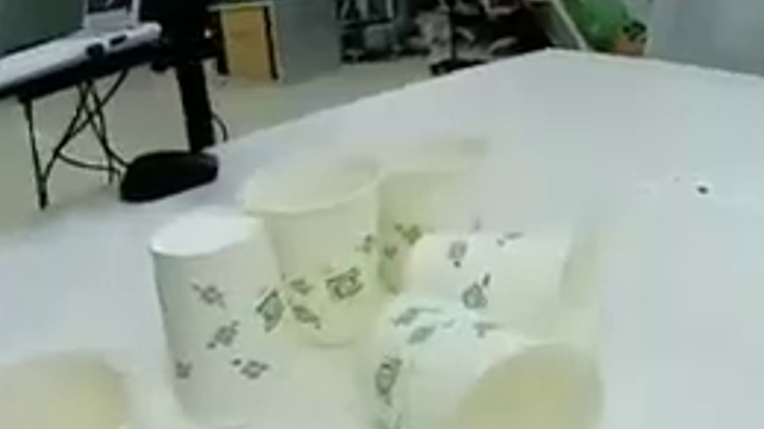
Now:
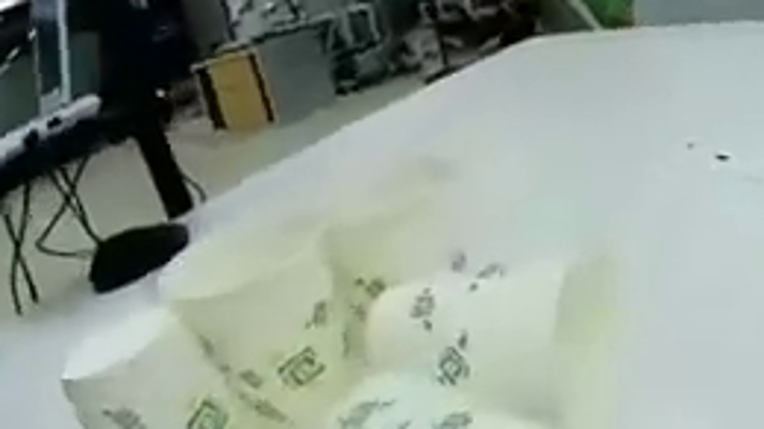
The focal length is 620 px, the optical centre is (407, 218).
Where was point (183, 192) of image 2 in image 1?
[208, 127]
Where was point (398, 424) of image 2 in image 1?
[443, 323]
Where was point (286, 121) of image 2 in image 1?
[291, 79]
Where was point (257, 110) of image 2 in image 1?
[262, 62]
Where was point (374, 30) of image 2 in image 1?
[389, 7]
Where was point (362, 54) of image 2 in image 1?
[372, 27]
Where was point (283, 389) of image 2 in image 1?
[327, 299]
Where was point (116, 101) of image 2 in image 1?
[169, 31]
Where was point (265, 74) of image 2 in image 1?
[276, 29]
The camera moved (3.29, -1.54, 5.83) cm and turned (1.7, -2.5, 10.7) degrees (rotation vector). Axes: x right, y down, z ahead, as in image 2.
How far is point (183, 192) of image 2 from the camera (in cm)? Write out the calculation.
Same point in image 1: (208, 127)
Lens distortion: too large to triangulate
Depth ≈ 71.1 cm
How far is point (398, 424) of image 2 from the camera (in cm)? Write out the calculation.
Same point in image 1: (443, 323)
Lens distortion: too large to triangulate
Depth ≈ 16.2 cm
